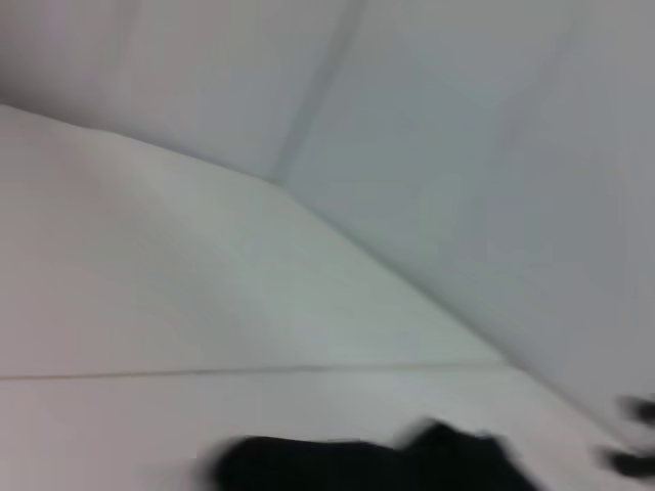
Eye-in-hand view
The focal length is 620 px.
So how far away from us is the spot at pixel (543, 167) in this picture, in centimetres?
91.4 cm from the camera.

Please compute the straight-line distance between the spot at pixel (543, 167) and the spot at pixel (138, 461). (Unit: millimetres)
About 748 mm apart.

